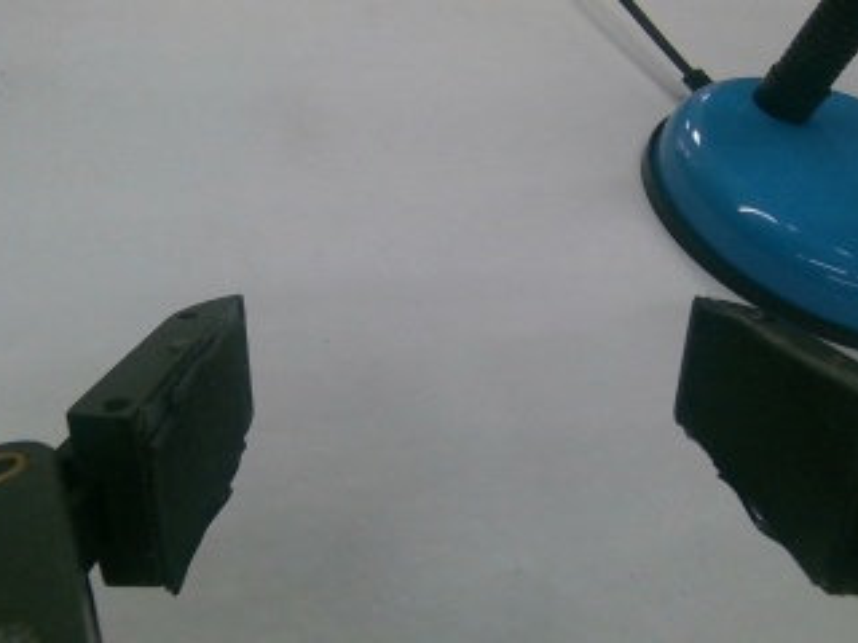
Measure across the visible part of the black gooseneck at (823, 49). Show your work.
Real size ≈ 2.1 cm
Endpoints: (800, 32), (844, 66)
Size in the image = √((844 - 800)² + (66 - 32)²) = 56 px
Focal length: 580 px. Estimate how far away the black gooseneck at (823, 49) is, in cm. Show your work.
Distance = focal length · real size / size in the image = 580 · 2.1 / 56 = 21.8 cm
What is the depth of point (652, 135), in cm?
24.8
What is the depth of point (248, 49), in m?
0.26
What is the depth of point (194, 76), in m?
0.24
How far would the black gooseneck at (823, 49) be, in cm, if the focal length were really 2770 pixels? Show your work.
Distance = focal length · real size / size in the image = 2770 · 2.1 / 56 = 103.9 cm
